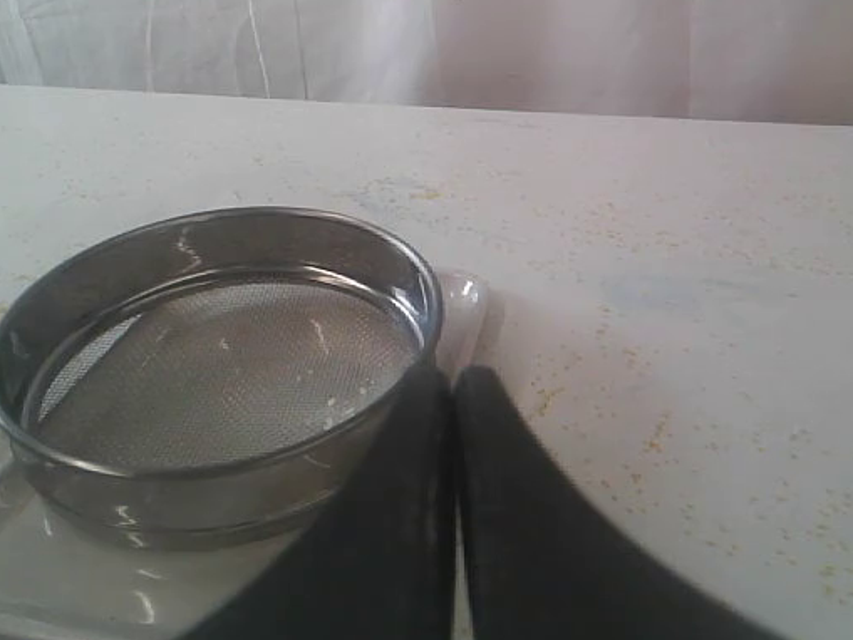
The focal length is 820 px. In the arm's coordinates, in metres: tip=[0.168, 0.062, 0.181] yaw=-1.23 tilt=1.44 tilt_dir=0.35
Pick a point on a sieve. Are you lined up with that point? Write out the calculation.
Sieve: at (205, 488)
Spot straight below the gripper: below the image
Offset right in the image ~ -0.091 m
Offset up in the image ~ 0.133 m
Image right, in the arm's axes = (cos(yaw), sin(yaw)) = (cos(-1.23), sin(-1.23)) = (0.334, -0.942)
Image up, in the arm's axes = (-sin(yaw), cos(yaw)) = (0.942, 0.334)
Move = offset right * image right + offset up * image up = -0.091 * (0.334, -0.942) + 0.133 * (0.942, 0.334) = (0.095, 0.130) m
Goal = tip + move = (0.168, 0.062) + (0.095, 0.130) = (0.263, 0.192) m
Distance to move = sqrt(0.095**2 + 0.130**2) = 0.161 m
Lined up (within 0.02 m)? 0.161 >= 0.02, so no
